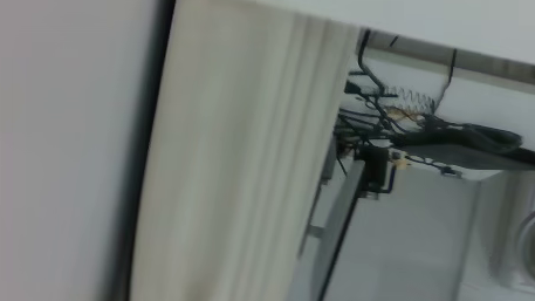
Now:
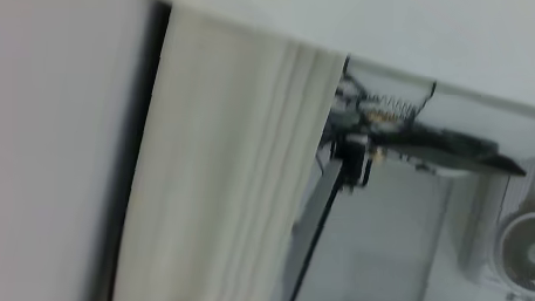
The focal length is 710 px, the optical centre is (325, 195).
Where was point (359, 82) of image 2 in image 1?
[376, 76]
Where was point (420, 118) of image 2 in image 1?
[440, 112]
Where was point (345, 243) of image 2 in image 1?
[374, 252]
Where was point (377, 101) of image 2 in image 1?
[395, 95]
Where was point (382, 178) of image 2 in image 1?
[408, 186]
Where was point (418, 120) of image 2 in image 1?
[438, 114]
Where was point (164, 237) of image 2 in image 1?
[179, 214]
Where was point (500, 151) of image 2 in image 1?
[524, 145]
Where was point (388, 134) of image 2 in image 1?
[408, 133]
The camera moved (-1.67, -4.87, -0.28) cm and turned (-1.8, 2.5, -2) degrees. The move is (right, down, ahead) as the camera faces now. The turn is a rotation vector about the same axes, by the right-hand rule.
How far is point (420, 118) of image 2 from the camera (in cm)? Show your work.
In image 1: (440, 112)
Lens distortion: small
Corrected for the turn = (440, 112) rotated by (1.8, -2.5, 2) degrees = (412, 93)
Parallax in y = 93 - 118 = -25 px
Pixels from centre = 93 - 195 = -102 px
Depth = (focal length * move down - pixels from centre * move ahead) / parallax = (710 * (-4.87) - (-102) * (-0.28)) / (-25) = (-3457.7 - 28.56) / (-25) = -3486.26 / (-25) = 139.5 cm
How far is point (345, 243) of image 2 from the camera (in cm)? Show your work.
In image 1: (374, 252)
Lens distortion: small
Corrected for the turn = (374, 252) rotated by (1.8, -2.5, 2) degrees = (341, 231)
Parallax in y = 231 - 243 = -12 px
Pixels from centre = 231 - 195 = 36 px
Depth = (focal length * move down - pixels from centre * move ahead) / parallax = (710 * (-4.87) - 36 * (-0.28)) / (-12) = (-3457.7 - (-10.08)) / (-12) = -3447.62 / (-12) = 287.3 cm
